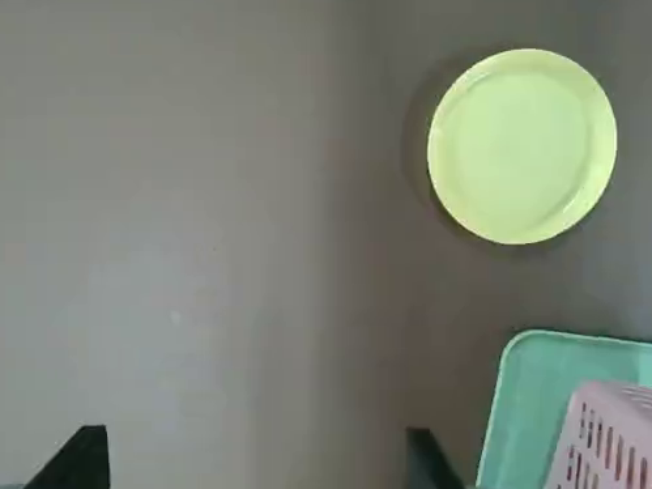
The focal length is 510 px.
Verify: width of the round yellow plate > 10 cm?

Yes

